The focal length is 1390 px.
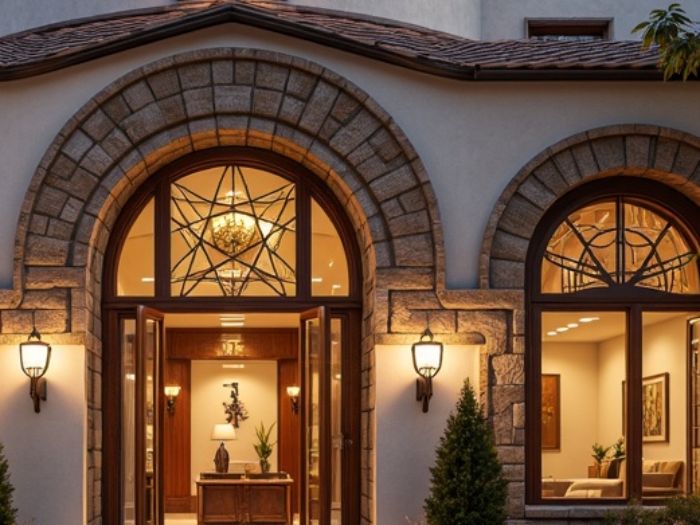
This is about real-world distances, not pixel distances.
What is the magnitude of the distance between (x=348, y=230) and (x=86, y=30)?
4.07 meters

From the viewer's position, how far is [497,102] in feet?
48.5

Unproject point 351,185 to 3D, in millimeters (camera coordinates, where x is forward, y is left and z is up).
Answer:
(14566, -5, 795)

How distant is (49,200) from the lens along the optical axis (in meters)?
14.2

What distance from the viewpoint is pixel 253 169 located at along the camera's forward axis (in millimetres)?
15119

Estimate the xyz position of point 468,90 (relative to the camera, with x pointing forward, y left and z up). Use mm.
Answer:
(14753, -1218, 1790)

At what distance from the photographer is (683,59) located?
12348mm

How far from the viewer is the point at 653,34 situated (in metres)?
12.3

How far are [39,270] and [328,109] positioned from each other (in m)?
3.42

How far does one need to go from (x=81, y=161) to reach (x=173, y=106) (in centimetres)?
112

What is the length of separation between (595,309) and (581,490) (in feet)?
6.43

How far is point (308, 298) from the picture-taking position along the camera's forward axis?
1502cm

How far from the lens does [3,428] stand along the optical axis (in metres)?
13.9

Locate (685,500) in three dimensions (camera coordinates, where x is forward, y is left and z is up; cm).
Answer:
(1357, -318, -227)

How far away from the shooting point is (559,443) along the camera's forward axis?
626 inches

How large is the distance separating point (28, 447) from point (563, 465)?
5806 millimetres

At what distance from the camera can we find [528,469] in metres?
14.7

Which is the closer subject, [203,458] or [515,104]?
[515,104]

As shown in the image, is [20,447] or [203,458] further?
[203,458]

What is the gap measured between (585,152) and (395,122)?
6.51 ft
